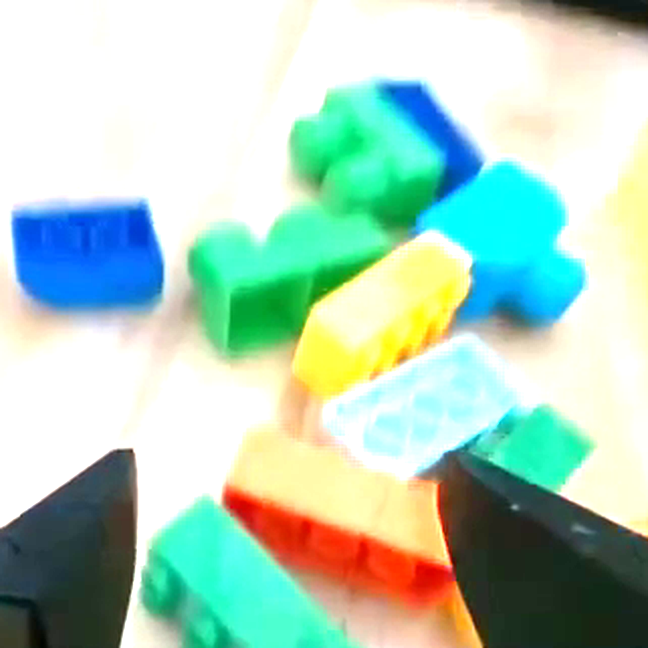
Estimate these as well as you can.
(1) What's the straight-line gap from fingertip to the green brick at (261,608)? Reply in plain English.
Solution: 49 mm.
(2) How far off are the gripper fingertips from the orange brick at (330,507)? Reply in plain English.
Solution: My estimate: 55 mm.
